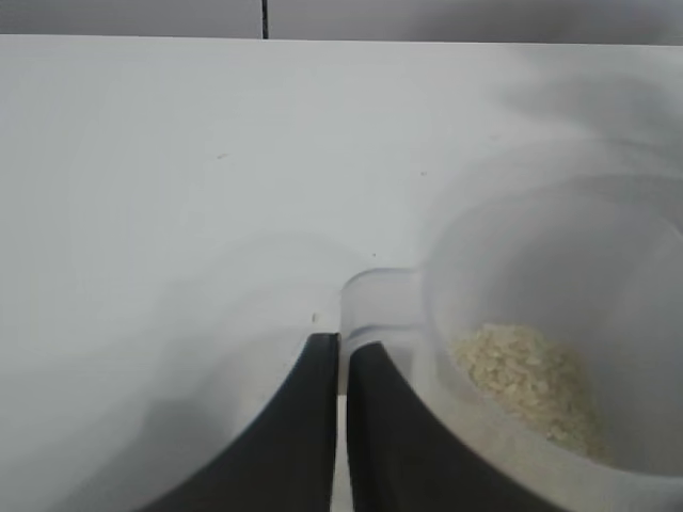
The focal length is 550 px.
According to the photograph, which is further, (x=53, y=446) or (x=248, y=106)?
(x=248, y=106)

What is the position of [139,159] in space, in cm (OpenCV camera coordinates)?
(-10.2, -4.0, 27.0)

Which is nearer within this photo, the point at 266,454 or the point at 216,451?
the point at 266,454

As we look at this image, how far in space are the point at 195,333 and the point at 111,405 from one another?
36mm

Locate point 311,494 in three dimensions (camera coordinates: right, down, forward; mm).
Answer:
(-4, 29, 64)

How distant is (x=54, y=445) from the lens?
0.170m

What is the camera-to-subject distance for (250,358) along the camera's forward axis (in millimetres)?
195

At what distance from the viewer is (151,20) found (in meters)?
0.405

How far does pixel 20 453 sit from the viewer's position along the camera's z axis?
168 mm

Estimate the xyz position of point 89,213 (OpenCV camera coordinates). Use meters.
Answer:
(-0.113, -0.012, 0.242)

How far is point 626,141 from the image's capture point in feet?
0.986

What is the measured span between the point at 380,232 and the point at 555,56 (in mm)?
213

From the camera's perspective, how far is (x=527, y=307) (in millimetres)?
221

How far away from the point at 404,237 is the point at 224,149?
0.345 feet

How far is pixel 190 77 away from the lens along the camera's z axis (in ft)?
1.070

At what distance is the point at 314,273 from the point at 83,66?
21.0cm

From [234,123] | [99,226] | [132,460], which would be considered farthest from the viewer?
[234,123]

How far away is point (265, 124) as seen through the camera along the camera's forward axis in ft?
0.975

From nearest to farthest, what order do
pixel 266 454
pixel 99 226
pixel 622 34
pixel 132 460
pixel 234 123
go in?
pixel 266 454 → pixel 132 460 → pixel 99 226 → pixel 234 123 → pixel 622 34

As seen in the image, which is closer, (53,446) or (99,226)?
(53,446)

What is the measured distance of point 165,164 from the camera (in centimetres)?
26.9

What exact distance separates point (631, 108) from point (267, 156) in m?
0.214

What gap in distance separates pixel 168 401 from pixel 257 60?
0.761ft
